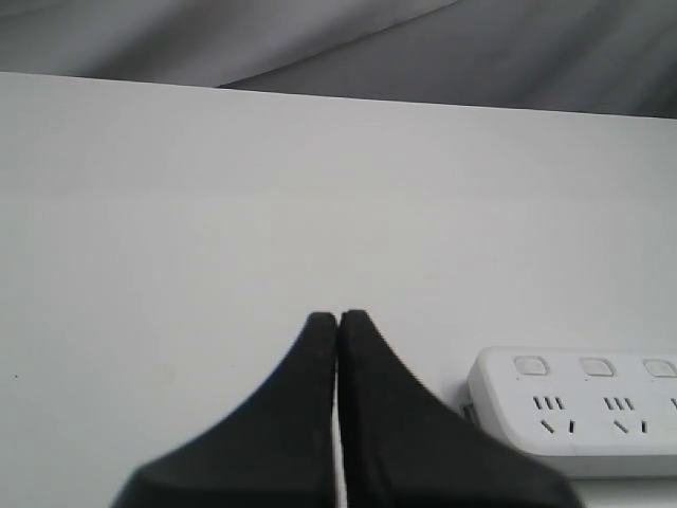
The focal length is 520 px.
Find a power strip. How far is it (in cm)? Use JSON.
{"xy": [575, 406], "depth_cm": 28.0}
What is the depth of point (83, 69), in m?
0.807
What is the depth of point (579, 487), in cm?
27.1
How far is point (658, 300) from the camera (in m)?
0.401
